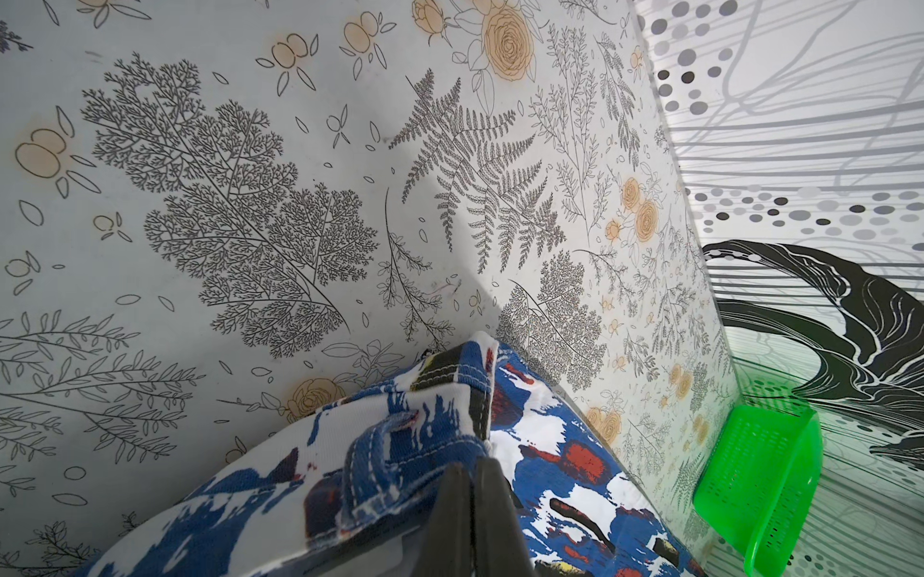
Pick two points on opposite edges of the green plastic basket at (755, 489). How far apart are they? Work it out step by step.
Actual span ≈ 22.2 cm
Edges: (734, 546), (786, 413)
Span in pixels = √((786 - 734)² + (546 - 413)²) = 143 px
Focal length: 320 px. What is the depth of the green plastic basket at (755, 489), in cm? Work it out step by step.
Distance from the camera = focal length · actual span / span in pixels = 320 · 22.2 / 143 = 49.7 cm
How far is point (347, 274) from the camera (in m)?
0.186
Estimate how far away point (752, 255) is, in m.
0.402
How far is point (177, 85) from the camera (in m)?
0.134
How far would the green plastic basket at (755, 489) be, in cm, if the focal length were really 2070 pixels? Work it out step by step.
Distance from the camera = focal length · actual span / span in pixels = 2070 · 22.2 / 143 = 321.4 cm
